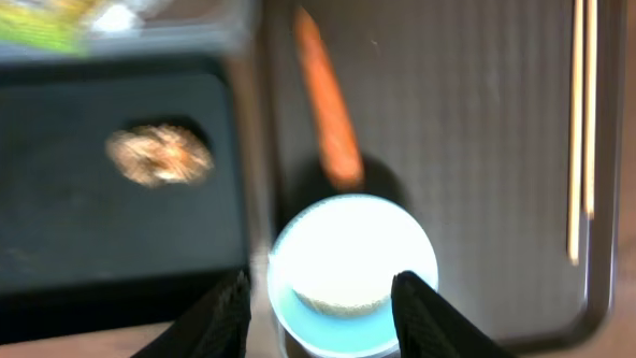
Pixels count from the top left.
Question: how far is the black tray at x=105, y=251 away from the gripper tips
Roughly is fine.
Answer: 25 cm

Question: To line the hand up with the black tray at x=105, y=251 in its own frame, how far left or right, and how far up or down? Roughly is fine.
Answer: left by 17 cm / down by 11 cm

